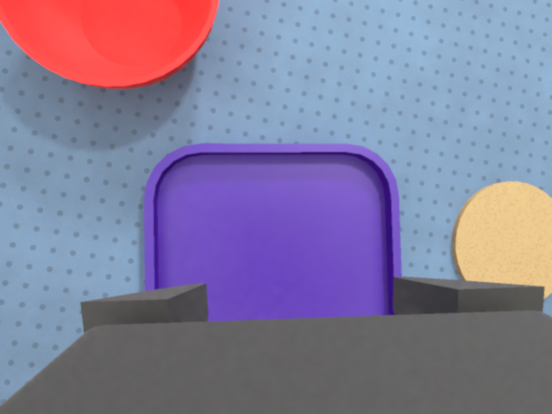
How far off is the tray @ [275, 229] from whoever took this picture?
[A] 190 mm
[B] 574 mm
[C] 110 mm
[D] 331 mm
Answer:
[A] 190 mm
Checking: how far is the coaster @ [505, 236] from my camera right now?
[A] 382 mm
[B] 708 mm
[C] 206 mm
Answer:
[C] 206 mm
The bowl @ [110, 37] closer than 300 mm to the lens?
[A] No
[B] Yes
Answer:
[B] Yes
